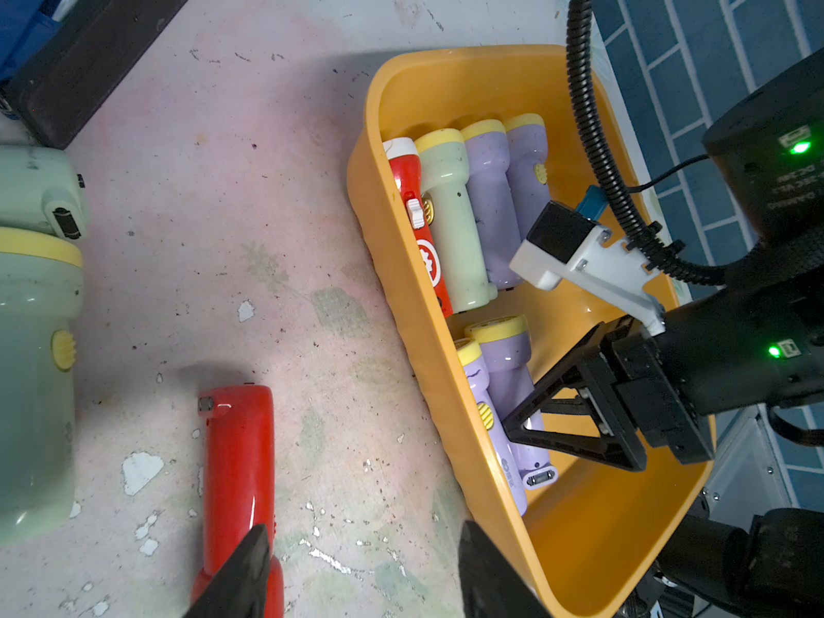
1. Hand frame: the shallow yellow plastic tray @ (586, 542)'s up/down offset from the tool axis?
Down 169 millimetres.
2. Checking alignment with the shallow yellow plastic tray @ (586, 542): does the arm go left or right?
Right.
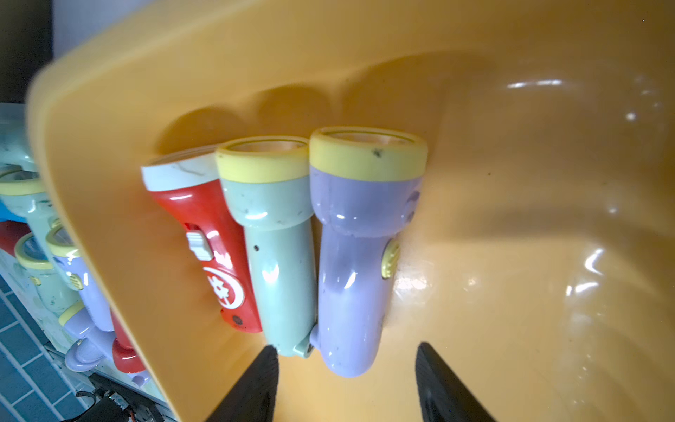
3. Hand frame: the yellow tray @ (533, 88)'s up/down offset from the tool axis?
Up 88 millimetres.
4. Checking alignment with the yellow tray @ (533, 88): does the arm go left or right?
Right.
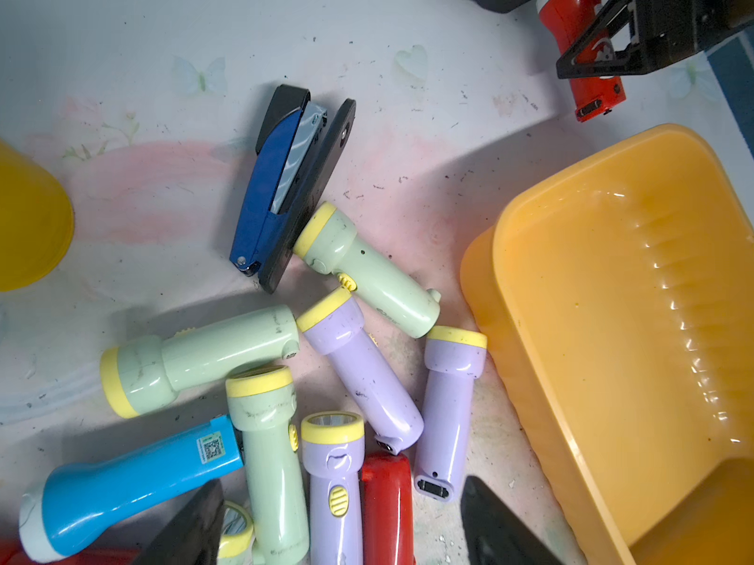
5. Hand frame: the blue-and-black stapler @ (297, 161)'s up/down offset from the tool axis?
Up 68 millimetres.
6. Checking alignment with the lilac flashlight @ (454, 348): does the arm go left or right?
Right.
